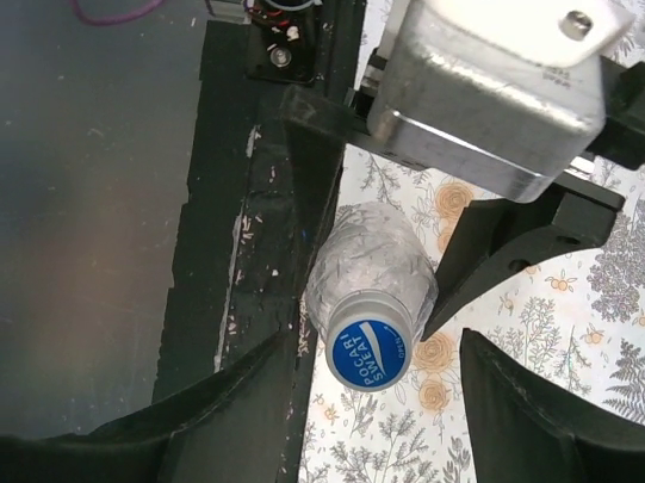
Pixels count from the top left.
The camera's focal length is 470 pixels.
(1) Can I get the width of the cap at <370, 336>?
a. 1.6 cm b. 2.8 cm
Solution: b.
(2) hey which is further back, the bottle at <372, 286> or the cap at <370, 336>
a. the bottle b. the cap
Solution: a.
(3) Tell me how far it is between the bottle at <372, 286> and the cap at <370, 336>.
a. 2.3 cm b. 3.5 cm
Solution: b.
